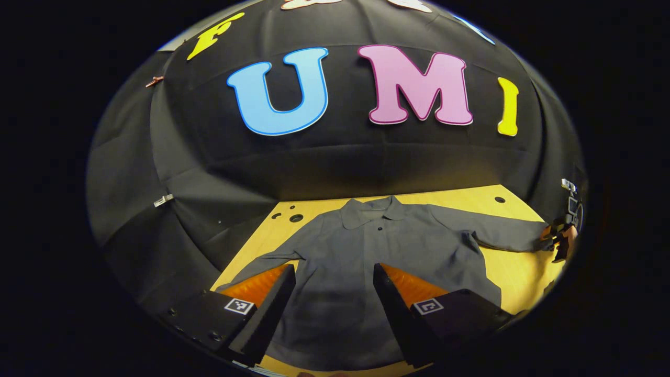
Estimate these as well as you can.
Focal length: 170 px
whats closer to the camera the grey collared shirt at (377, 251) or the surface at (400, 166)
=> the grey collared shirt at (377, 251)
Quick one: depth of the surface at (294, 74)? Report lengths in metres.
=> 0.359 m
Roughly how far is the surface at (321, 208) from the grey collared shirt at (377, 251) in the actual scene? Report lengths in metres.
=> 0.327 m
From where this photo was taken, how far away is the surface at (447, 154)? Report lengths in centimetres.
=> 48.6 cm
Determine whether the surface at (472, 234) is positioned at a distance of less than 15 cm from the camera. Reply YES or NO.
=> NO
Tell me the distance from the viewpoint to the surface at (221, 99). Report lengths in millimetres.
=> 403 mm
